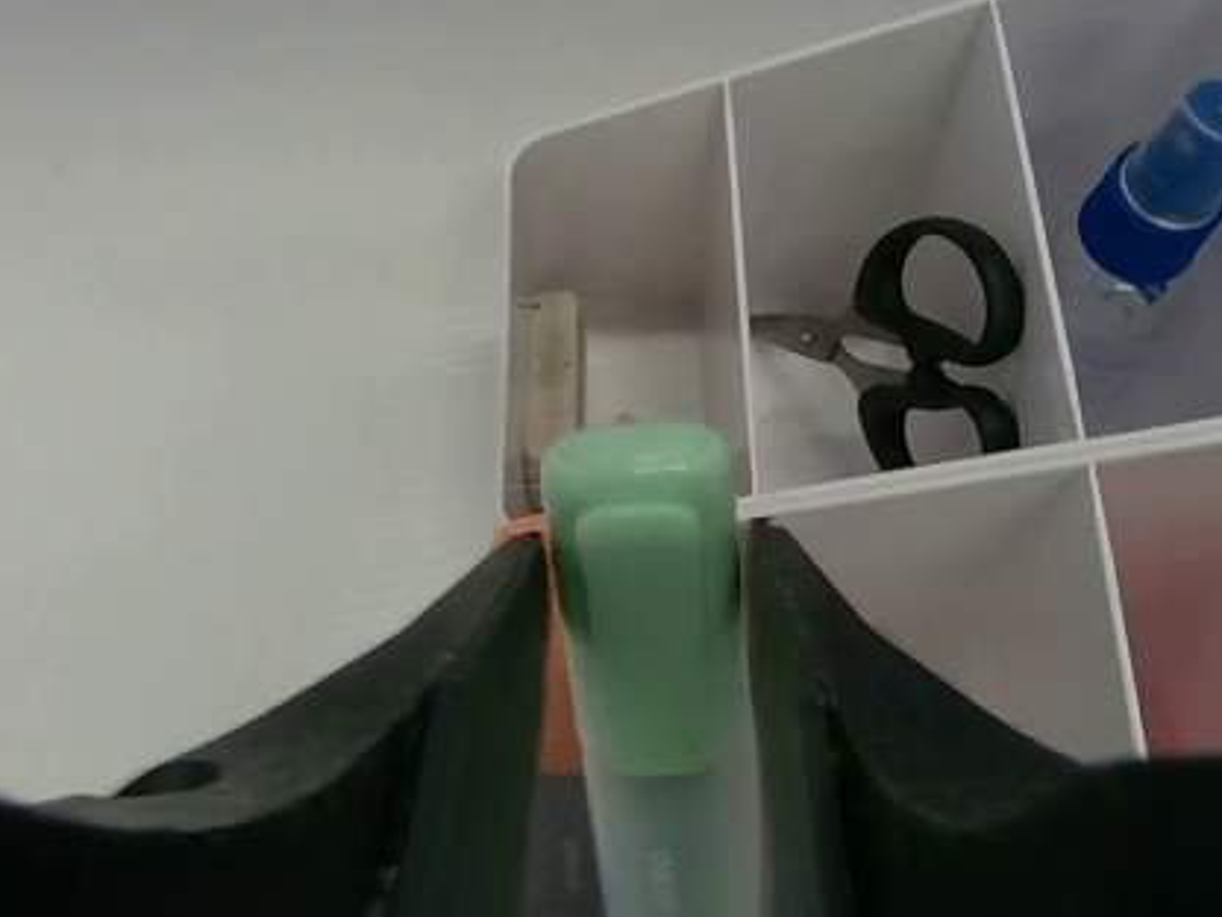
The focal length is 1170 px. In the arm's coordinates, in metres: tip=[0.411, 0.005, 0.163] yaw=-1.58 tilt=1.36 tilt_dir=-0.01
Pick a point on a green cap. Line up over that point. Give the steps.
Green cap: at (638, 495)
Going straight down, the gripper lands at: (646, 562)
Error right in the picture ~ -0.001 m
Error up in the picture ~ 0.008 m
Picture right, in the arm's axes = (cos(yaw), sin(yaw)) = (cos(-1.58), sin(-1.58)) = (-0.009, -1.000)
Picture up, in the arm's axes = (-sin(yaw), cos(yaw)) = (1.000, -0.009)
Move = error right * picture right + error up * picture up = -0.001 * (-0.009, -1.000) + 0.008 * (1.000, -0.009) = (0.008, 0.001) m
Target = tip + move = (0.411, 0.005) + (0.008, 0.001) = (0.419, 0.006) m
Length of the move = sqrt(0.008**2 + 0.001**2) = 0.008 m
Lined up to begin with (within 0.02 m)? 0.008 < 0.02, so yes
